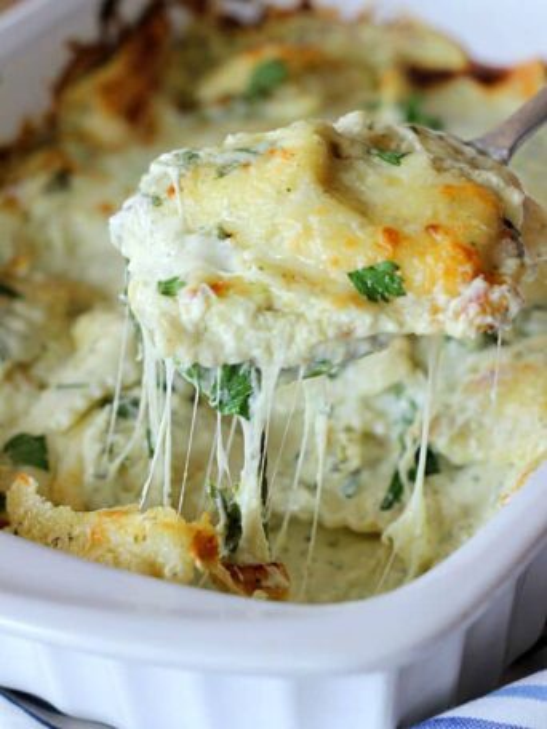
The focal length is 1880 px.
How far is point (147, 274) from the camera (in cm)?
45.0
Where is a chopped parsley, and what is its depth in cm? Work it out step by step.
Pixel: (224, 387)
Edge pixels: (186, 370), (250, 400)
Size in pixels = sqrt((250 - 186)^2 + (400 - 370)^2) = 71 px
Physical size ≈ 1.7 cm
Distance = focal length * physical size / size in pixels = 1880 * 1.7 / 71 = 45.0 cm
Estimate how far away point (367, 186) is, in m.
0.457
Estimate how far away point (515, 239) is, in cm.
45.4
